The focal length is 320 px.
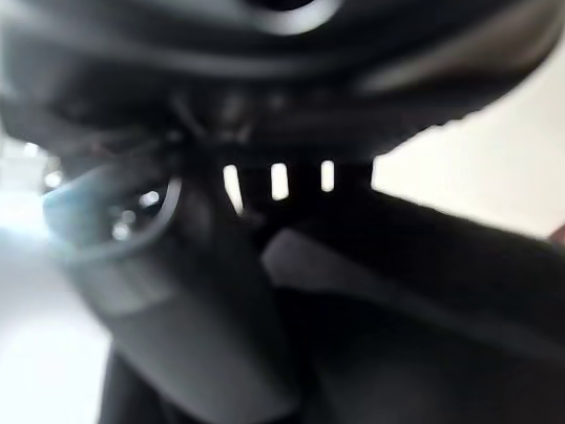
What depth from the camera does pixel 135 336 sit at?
0.211 feet

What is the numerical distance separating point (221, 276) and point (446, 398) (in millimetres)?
58

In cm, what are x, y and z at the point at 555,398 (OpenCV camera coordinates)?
(5.9, 4.1, 6.5)

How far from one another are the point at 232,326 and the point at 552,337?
2.98 inches

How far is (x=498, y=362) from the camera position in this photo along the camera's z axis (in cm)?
7.2

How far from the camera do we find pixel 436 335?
79 mm

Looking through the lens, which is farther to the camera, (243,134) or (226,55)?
(243,134)

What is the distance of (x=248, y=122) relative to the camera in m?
0.083

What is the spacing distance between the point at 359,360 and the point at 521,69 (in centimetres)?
7.5

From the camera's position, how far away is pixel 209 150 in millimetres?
71

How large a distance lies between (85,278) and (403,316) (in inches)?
2.97

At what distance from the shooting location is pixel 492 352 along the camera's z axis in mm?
74

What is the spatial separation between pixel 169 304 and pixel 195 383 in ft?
0.072

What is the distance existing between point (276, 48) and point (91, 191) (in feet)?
0.145

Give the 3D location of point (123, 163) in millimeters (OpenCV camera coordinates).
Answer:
(-31, -9, 63)

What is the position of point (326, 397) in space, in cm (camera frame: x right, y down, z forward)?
(1.1, 4.7, 7.9)

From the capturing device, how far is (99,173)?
6.3cm

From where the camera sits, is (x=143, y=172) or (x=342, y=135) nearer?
(x=143, y=172)

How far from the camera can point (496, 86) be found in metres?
0.063

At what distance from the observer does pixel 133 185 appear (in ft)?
0.208

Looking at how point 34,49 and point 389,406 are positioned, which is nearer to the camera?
point 34,49
